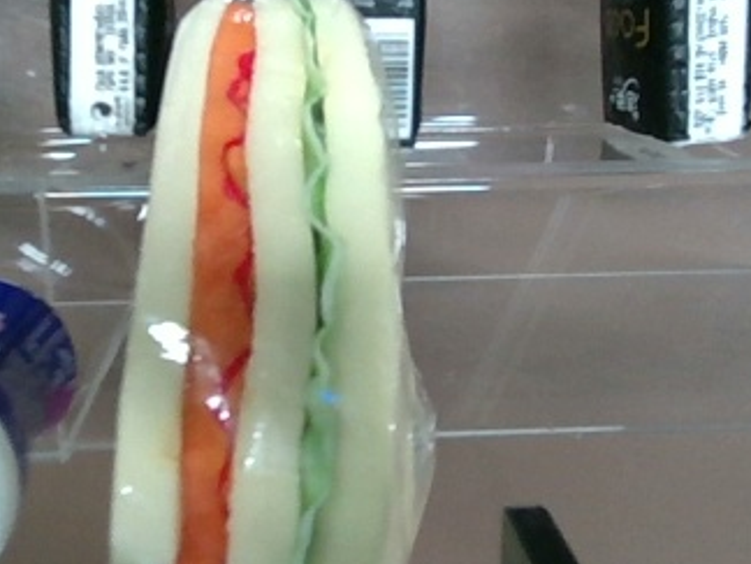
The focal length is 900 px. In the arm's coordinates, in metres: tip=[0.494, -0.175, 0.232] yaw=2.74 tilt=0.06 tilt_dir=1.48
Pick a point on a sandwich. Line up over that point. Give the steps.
Sandwich: at (272, 465)
Going straight down, the gripper lands at: (248, 517)
Offset right in the picture ~ 0.005 m
Offset up in the picture ~ 0.006 m
Picture right, in the arm's axes = (cos(yaw), sin(yaw)) = (cos(2.74), sin(2.74)) = (-0.920, 0.391)
Picture up, in the arm's axes = (-sin(yaw), cos(yaw)) = (-0.391, -0.920)
Move = offset right * picture right + offset up * picture up = 0.005 * (-0.920, 0.391) + 0.006 * (-0.391, -0.920) = (-0.007, -0.004) m
Target = tip + move = (0.494, -0.175) + (-0.007, -0.004) = (0.487, -0.179) m
Length of the move = sqrt((-0.007)**2 + (-0.004)**2) = 0.008 m
Already lined up (within 0.02 m)? 0.008 < 0.02, so yes
